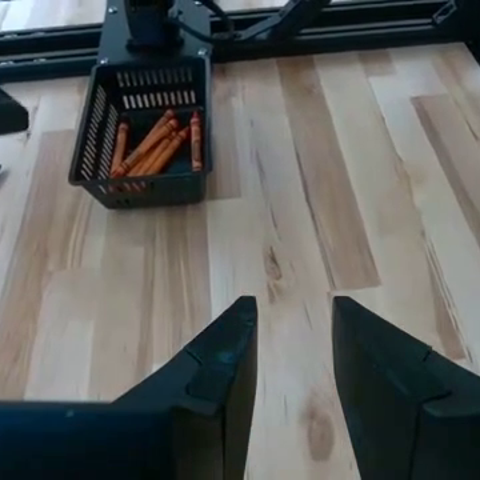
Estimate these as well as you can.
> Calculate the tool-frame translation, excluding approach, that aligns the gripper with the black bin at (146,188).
left by 0.103 meters; down by 0.023 meters
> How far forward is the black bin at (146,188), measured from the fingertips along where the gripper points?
about 0.251 meters
